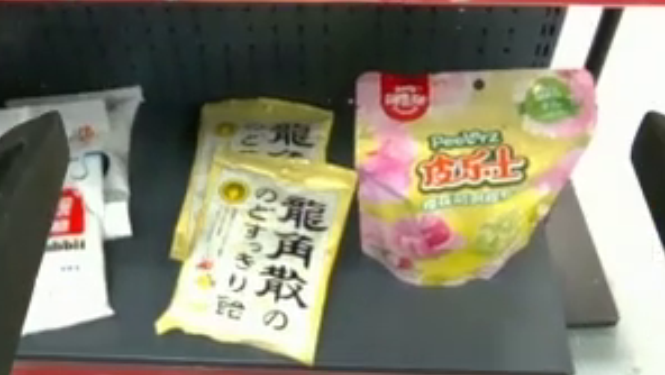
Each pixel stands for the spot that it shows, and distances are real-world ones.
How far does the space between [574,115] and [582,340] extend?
30.43 inches

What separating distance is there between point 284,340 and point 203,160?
0.202 meters

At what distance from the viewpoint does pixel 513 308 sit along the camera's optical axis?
0.636 meters

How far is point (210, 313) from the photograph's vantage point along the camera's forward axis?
59.8 cm

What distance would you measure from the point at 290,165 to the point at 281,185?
0.081 feet

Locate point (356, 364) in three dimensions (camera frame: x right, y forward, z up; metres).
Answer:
(0.019, 0.595, -0.142)

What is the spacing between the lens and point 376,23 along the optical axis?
0.691 meters

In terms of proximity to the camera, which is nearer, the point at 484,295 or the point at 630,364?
the point at 484,295

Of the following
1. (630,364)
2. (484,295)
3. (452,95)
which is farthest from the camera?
(630,364)

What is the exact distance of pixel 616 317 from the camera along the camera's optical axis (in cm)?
120.2

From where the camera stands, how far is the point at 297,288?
616mm

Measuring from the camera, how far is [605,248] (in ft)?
4.330

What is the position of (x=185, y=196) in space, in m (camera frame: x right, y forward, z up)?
(-0.136, 0.678, -0.009)

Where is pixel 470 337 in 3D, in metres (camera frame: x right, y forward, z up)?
(0.113, 0.616, -0.124)

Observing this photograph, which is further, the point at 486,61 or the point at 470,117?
the point at 486,61

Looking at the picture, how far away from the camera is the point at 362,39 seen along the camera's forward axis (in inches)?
27.77

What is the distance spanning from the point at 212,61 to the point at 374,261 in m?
0.256

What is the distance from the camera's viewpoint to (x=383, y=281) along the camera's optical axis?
64.8cm

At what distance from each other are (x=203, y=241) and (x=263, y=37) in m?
0.208

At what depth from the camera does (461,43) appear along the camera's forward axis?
71.7cm

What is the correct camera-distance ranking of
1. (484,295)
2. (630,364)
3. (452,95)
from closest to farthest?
(452,95), (484,295), (630,364)

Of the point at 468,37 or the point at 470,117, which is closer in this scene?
the point at 470,117

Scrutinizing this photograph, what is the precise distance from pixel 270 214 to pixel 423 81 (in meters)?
0.207
